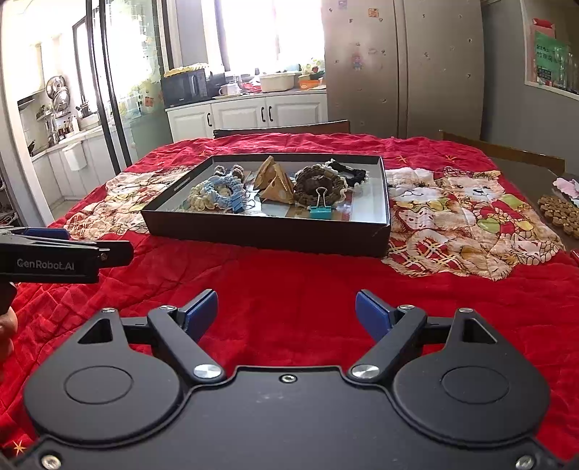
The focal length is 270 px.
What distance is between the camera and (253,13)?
1.77m

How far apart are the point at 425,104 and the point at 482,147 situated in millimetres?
710

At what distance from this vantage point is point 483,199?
0.35m

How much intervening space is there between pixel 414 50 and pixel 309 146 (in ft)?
3.47

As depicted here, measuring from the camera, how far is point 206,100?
1865mm

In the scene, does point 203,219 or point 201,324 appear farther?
point 203,219

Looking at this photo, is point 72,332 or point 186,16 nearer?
point 72,332

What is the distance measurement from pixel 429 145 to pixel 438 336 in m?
0.62

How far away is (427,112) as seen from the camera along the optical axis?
4.015 feet

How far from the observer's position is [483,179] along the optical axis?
40.4 centimetres

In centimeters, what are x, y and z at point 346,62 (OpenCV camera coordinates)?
(31.2, -86.6, 120.1)

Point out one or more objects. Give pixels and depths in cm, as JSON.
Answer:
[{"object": "red bear-print quilt", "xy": [463, 224], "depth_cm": 30.5}]

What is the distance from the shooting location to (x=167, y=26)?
1.78m

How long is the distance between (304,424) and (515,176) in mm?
699

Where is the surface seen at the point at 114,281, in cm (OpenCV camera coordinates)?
(-20.7, 6.5, 27.0)

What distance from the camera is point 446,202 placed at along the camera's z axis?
353 millimetres

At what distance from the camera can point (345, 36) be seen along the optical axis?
1.12m

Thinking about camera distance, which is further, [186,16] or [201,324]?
[186,16]
